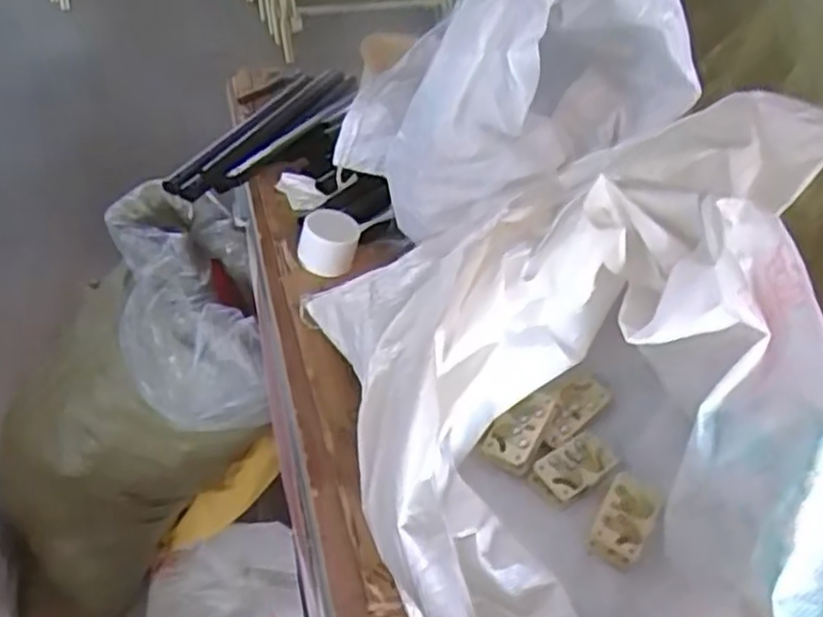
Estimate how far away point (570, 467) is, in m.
0.663
